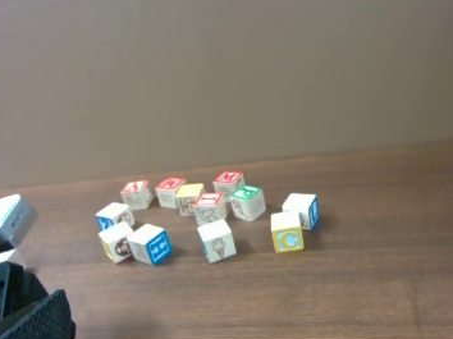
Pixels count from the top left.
Where does the yellow-faced cube at (287, 229) sit, left or right, with respect to the gripper? right
Would you say the picture cube at (215, 232) is less than 70 centimetres from the gripper's fingertips? yep
Distance of the yellow-faced cube at (287, 229) from the lens? Roughly is fine. about 42 centimetres
